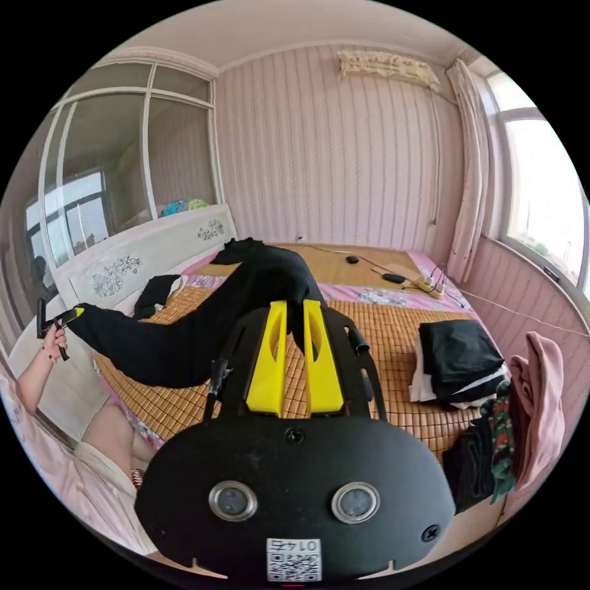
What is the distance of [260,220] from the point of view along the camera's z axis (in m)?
1.864

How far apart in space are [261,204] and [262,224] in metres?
0.224

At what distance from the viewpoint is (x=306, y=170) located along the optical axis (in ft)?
4.718

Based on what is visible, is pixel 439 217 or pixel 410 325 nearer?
pixel 410 325

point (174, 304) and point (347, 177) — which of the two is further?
point (347, 177)

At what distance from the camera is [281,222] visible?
5.968ft

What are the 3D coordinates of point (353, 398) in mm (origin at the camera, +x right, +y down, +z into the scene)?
(22, 38, 59)

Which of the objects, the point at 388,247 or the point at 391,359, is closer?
the point at 391,359

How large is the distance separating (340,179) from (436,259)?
53.26 inches

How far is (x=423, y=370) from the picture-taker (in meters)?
0.440

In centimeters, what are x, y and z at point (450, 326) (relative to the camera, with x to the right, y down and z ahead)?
(52.6, 8.6, 44.2)

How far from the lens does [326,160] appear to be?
1.337 meters

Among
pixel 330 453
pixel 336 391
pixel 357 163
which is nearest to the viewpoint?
pixel 330 453

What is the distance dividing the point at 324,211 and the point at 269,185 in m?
0.659

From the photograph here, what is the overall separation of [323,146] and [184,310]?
72.43 inches

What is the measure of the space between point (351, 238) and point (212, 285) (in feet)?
4.691

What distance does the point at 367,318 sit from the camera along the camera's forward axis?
772 millimetres

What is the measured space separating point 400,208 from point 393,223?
0.180 metres

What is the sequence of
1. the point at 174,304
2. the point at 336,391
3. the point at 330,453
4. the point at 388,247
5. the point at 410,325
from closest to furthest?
the point at 330,453 < the point at 336,391 < the point at 410,325 < the point at 174,304 < the point at 388,247

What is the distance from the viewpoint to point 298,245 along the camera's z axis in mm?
1794

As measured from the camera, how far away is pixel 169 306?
95.4 cm

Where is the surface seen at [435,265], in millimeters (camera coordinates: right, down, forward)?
(1269, -323, 1252)

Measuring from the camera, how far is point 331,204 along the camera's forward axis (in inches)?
62.27
